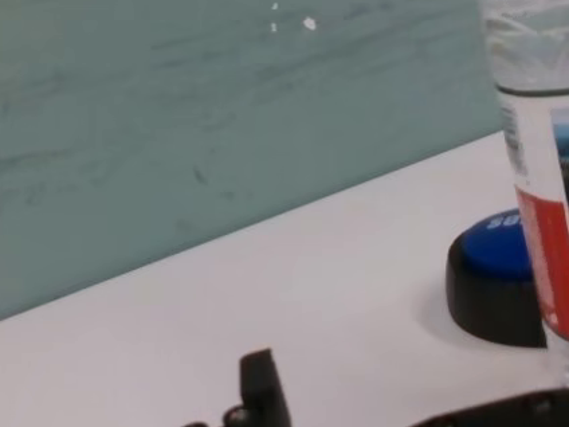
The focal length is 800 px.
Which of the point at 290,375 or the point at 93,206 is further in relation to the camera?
the point at 93,206

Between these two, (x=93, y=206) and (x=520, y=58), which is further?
(x=93, y=206)

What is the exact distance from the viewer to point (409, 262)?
17.99 inches

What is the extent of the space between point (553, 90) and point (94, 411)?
0.855 ft

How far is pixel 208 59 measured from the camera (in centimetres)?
53.5

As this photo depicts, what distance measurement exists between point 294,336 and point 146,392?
78 mm

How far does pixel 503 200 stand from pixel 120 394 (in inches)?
10.22

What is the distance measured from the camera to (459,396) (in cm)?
33.2

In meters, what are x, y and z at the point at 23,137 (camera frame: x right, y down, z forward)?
(-0.165, -0.048, 0.503)

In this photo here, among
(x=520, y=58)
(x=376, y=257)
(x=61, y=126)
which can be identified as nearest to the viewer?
(x=520, y=58)

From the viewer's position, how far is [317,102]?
0.571 meters

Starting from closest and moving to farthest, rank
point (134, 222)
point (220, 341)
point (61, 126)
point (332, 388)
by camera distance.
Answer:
point (332, 388)
point (220, 341)
point (61, 126)
point (134, 222)

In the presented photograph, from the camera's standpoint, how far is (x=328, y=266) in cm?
47.8

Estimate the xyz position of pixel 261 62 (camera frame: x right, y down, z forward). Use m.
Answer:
(-0.016, -0.104, 0.549)

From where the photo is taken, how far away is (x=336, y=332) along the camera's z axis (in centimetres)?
40.4

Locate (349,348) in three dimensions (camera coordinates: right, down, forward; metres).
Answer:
(0.031, 0.064, 0.386)

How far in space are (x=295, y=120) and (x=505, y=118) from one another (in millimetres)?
309

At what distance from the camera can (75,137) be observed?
51.5cm

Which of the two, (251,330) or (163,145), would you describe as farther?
(163,145)

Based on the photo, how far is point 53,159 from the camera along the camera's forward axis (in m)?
0.513

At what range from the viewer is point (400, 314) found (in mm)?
404

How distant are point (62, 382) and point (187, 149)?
0.185 meters

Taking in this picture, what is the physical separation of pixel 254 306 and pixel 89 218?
146 millimetres
